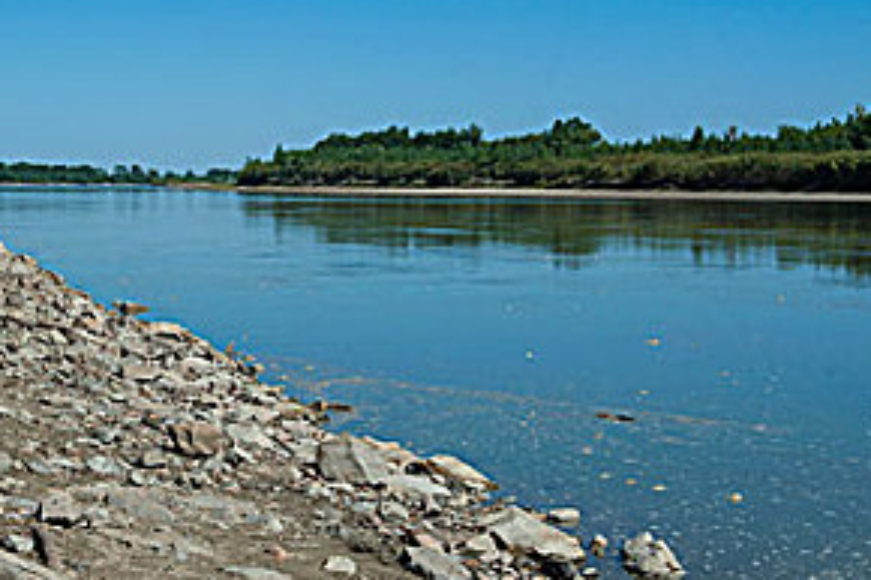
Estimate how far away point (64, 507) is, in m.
6.877
